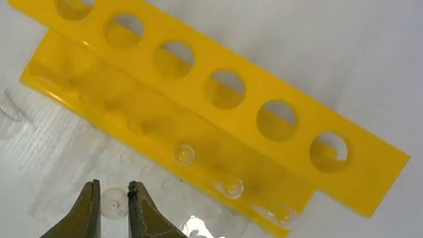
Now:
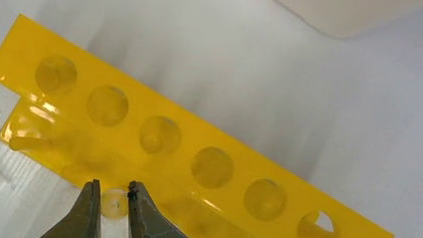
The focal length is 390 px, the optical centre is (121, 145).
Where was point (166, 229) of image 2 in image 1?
on the gripper
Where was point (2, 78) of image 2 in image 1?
[24, 6]
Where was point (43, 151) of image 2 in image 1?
[64, 90]
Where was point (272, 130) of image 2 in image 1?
[290, 71]
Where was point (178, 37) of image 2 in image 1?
out of view
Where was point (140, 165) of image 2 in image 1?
[154, 86]
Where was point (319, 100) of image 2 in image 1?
[341, 40]
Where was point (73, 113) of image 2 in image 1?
[90, 36]
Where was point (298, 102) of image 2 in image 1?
[318, 42]
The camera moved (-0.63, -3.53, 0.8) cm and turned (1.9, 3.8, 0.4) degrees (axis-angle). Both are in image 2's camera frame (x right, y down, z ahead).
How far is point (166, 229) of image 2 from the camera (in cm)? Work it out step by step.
Match in image 1: it moves with the camera, so can't triangulate
Depth by eye ~ 9.7 cm
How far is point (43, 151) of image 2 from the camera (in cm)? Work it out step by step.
Match in image 1: (64, 90)
Lens distortion: small
With the camera's turn undone = (64, 90) rotated by (-1.9, -3.8, -0.4) degrees = (37, 103)
Parallax in y = 103 - 151 = -48 px
Pixels from centre = 103 - 145 = -42 px
Depth = (focal length * move down - pixels from centre * move ahead) / parallax = (390 * (-3.53) - (-42) * 0.8) / (-48) = (-1376.7 - (-33.6)) / (-48) = -1343.1 / (-48) = 28.0 cm
